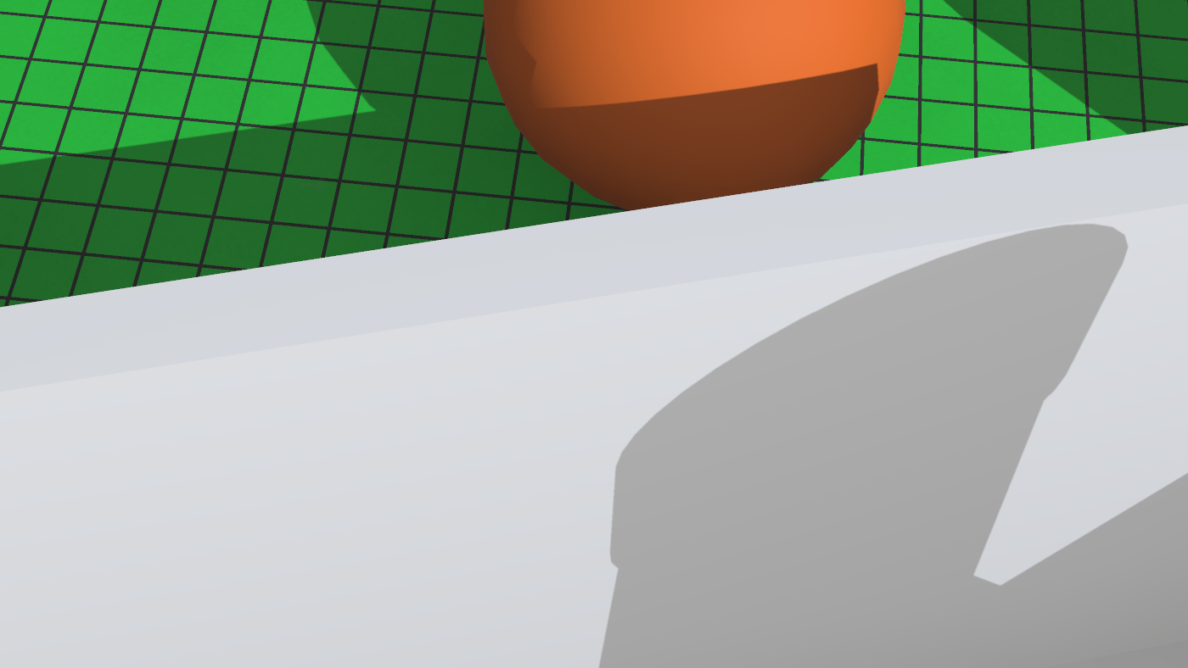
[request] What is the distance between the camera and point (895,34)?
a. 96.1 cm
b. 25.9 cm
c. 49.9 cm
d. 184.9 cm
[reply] b
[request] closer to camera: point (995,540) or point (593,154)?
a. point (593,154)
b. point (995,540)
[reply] b
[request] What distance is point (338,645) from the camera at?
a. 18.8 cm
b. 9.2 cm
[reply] a
